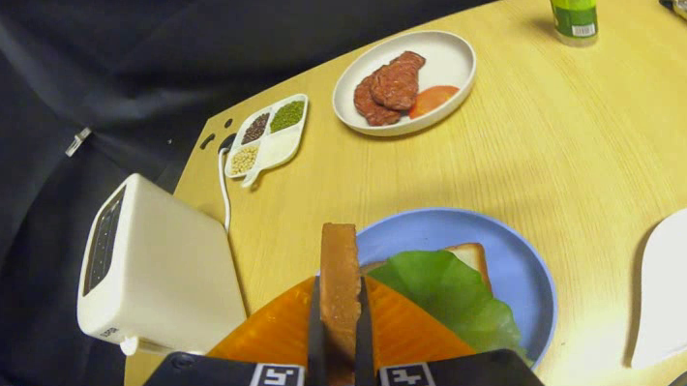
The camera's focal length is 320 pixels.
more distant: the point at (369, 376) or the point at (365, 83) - The point at (365, 83)
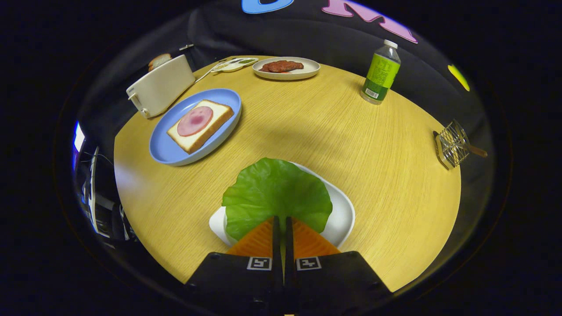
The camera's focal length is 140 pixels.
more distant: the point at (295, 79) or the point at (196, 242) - The point at (295, 79)
